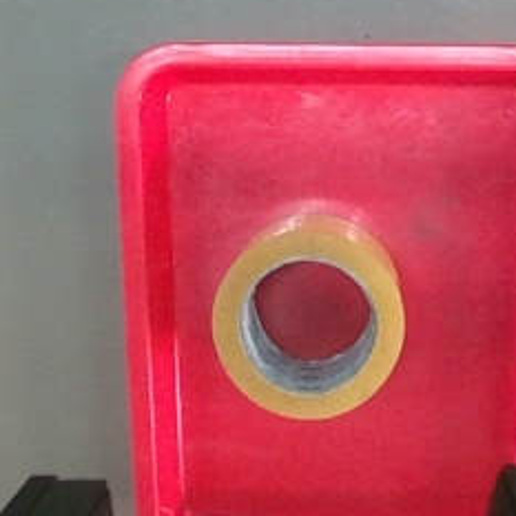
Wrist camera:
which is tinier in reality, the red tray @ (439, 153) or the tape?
The tape.
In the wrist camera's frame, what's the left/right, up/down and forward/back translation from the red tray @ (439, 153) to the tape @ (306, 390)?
Left: 7.9 centimetres, down: 14.0 centimetres, back: 1.4 centimetres.
